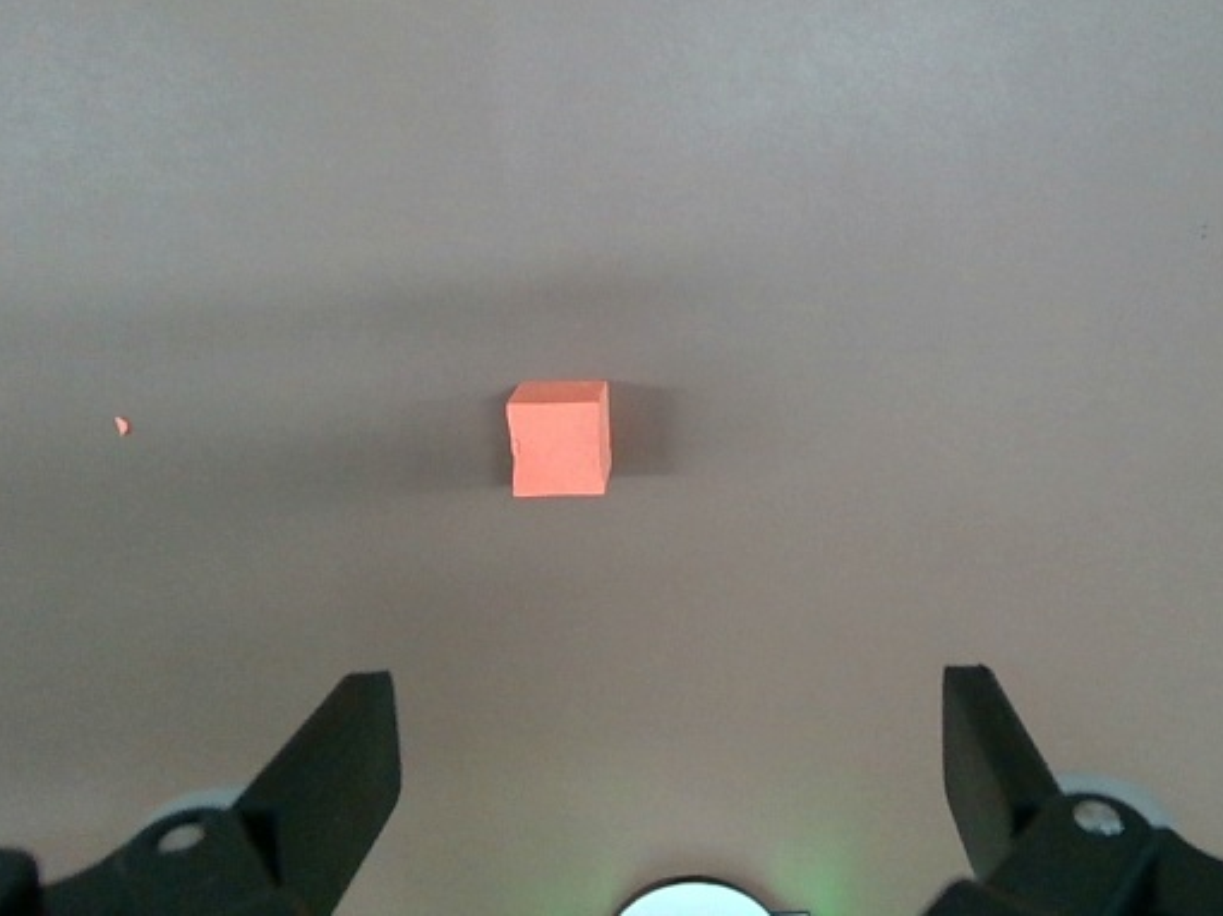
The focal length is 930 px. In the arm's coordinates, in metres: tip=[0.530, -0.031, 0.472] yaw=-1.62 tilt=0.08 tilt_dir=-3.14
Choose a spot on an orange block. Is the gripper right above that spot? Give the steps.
Orange block: pixel (559, 442)
Going straight down, the gripper lands at: (706, 294)
Offset right in the image ≈ -0.094 m
Offset up in the image ≈ -0.086 m
Image right, in the arm's axes = (cos(yaw), sin(yaw)) = (cos(-1.62), sin(-1.62)) = (-0.049, -0.999)
Image up, in the arm's axes = (-sin(yaw), cos(yaw)) = (0.999, -0.049)
Move = offset right * image right + offset up * image up = -0.094 * (-0.049, -0.999) + (-0.086) * (0.999, -0.049) = (-0.081, 0.098) m
Target = tip + move = (0.530, -0.031) + (-0.081, 0.098) = (0.449, 0.067) m
Distance to move = sqrt((-0.081)^2 + 0.098^2) = 0.127 m
Lined up (within 0.02 m)? 0.127 >= 0.02, so no
